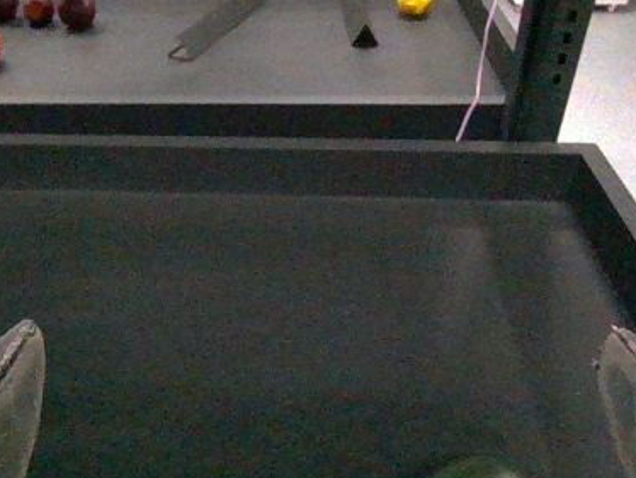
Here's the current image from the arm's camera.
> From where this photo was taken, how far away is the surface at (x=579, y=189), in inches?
32.2in, roughly.
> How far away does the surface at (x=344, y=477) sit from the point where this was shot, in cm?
Looks like 53.6cm.
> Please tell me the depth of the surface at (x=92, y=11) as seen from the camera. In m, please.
1.293m or so.
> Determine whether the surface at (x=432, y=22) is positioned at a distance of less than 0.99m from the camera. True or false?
false
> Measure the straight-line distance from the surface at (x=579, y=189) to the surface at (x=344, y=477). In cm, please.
Best guess: 46.9cm.
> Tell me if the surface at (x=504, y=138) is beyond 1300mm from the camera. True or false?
false
